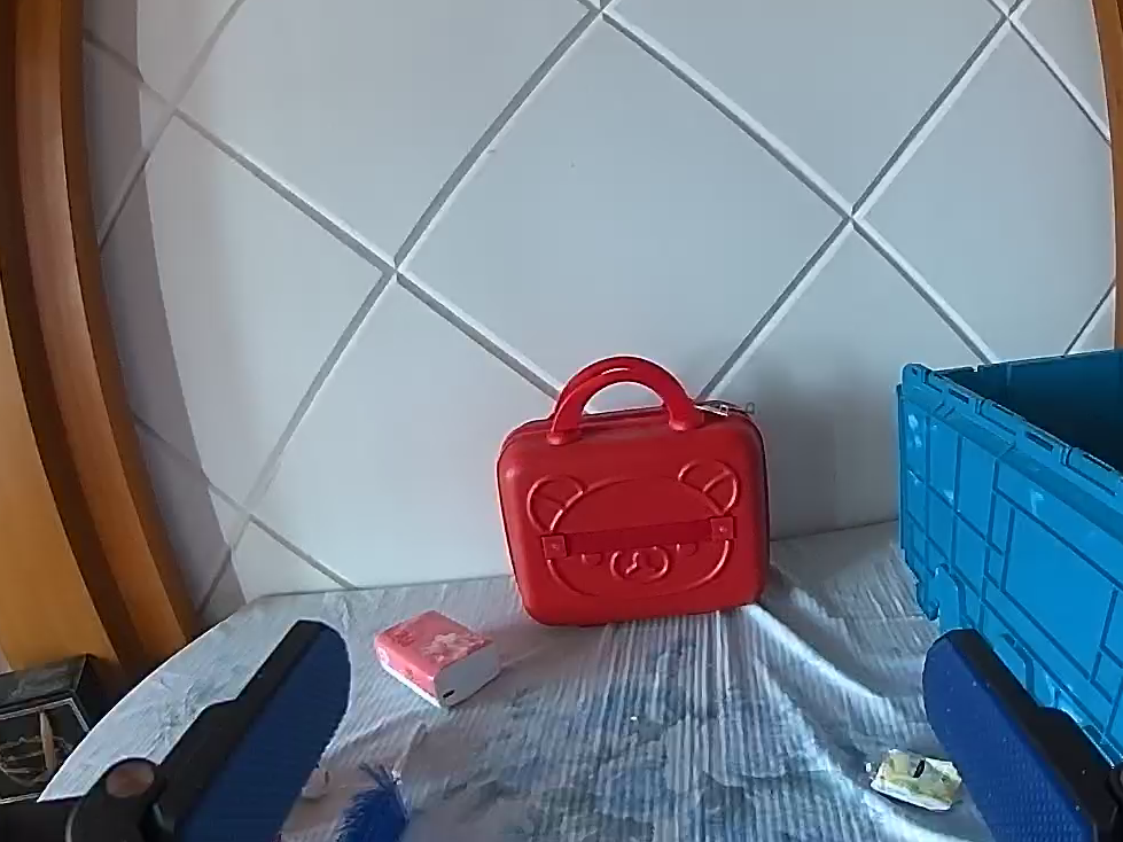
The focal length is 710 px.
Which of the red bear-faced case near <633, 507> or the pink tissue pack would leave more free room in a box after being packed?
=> the pink tissue pack
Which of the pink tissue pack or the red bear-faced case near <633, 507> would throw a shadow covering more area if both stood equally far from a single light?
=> the red bear-faced case
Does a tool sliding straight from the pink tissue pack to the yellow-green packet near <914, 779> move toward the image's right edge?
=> yes
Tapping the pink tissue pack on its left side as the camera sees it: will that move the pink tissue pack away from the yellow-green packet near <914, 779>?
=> no
